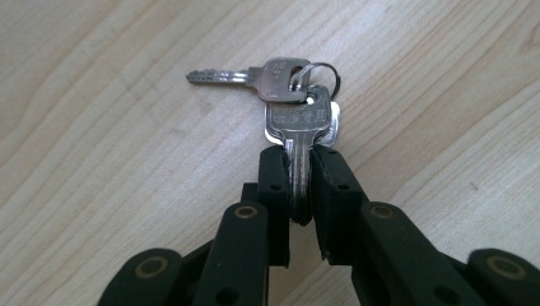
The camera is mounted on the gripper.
closest to cam between the spot at [149, 176] and the keys seen at [299, 120]? Reply in plain English. -> Out of the spot at [149, 176] and the keys seen at [299, 120], closest to the camera is the keys seen at [299, 120].
Need depth of the spot at [289, 52] from the camera. Round it. Reply in plain English. -> The spot at [289, 52] sits 5 inches from the camera.
How far into the scene is the spot at [238, 177], counting from the camera? Round it. Reply in plain English. -> The depth of the spot at [238, 177] is 5 inches.
Can you tell if the spot at [120, 22] is more than 1.9 inches away from the camera? Answer yes or no. -> Yes.
Let me check the distance from the spot at [408, 107] to the keys seen at [299, 120]. Round it. Reply in plain English. -> The spot at [408, 107] and the keys seen at [299, 120] are 2 inches apart.
Guess how far the spot at [22, 162] is from the lens. Round it. Reply in plain English. -> The camera is separated from the spot at [22, 162] by 5 inches.
The spot at [408, 107] is how far from the camera? Round it. Reply in plain English. -> The photo places the spot at [408, 107] at a depth of 4 inches.
Estimate how far from the lens the spot at [517, 205] is. Round it. Reply in plain English. -> The distance from the camera to the spot at [517, 205] is 4 inches.
